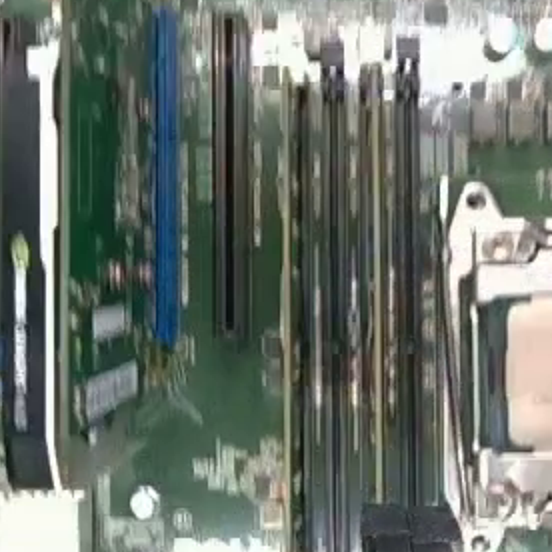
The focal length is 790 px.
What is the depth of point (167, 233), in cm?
21.6
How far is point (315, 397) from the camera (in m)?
0.218
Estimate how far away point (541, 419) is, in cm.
21.2
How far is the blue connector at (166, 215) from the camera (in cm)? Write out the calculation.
True size ≈ 9.3 cm
Endpoints: (164, 8), (168, 346)
Apparent size = √((168 − 164)² + (346 − 8)²) = 338 px
Distance from the camera = focal length × true size ÷ apparent size = 790 × 9.3 ÷ 338 = 21.7 cm
